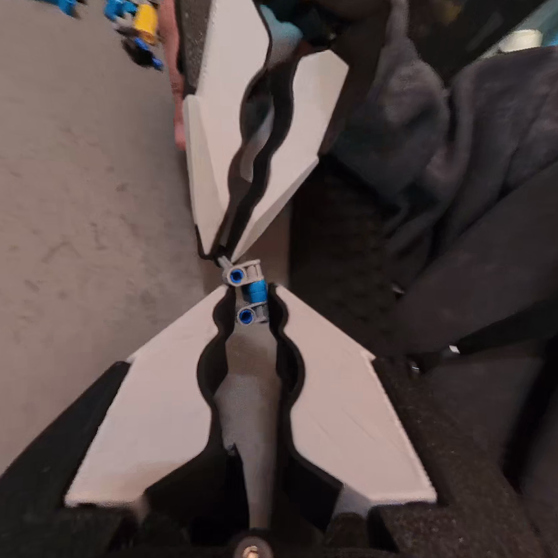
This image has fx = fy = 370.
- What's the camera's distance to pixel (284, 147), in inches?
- About 6.7 in from the camera.
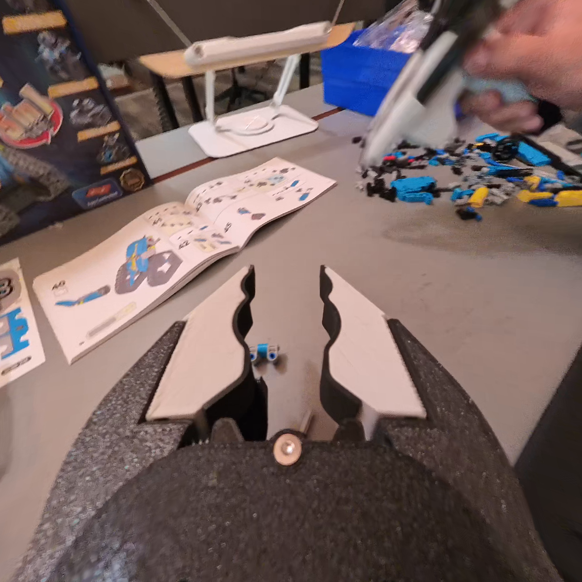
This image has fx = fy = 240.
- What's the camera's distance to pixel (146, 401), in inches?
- About 2.5 in from the camera.
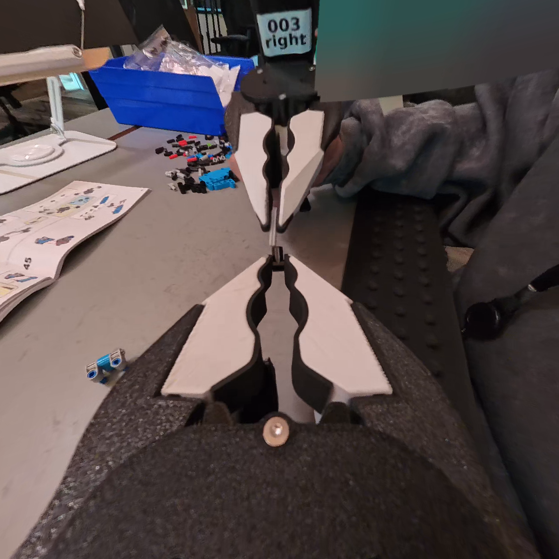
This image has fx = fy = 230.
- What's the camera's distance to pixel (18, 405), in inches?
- About 6.6 in from the camera.
